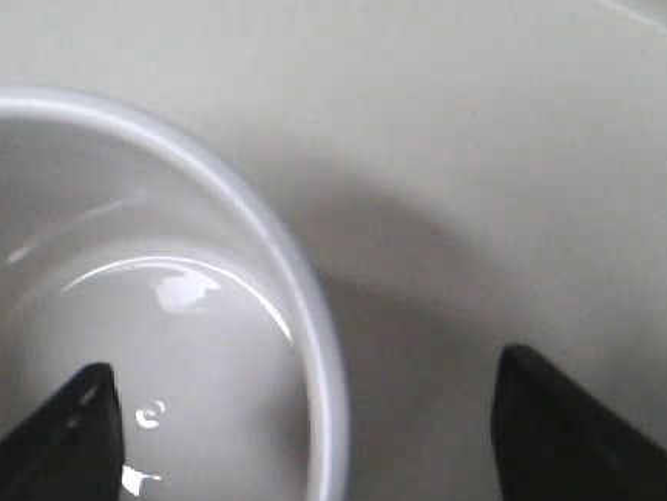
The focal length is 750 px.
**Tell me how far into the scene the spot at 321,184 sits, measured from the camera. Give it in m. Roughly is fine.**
~0.18 meters

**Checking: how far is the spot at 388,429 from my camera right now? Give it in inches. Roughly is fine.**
~7 inches

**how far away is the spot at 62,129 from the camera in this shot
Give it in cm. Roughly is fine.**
~12 centimeters

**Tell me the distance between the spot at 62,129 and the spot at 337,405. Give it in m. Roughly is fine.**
~0.06 meters

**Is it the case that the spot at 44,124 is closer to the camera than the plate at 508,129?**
yep

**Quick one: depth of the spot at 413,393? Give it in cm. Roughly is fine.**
~17 centimeters

